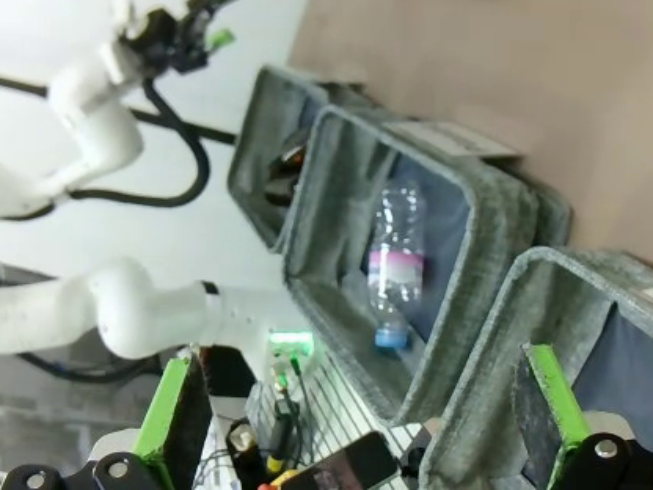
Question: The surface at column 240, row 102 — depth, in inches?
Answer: About 59.0 inches.

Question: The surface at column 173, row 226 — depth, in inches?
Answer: About 68.6 inches.

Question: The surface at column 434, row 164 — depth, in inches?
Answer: About 17.1 inches.

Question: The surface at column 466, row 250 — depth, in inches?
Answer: About 15.5 inches.

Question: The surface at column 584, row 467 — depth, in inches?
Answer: About 3.4 inches.

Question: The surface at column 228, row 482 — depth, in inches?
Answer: About 42.7 inches.

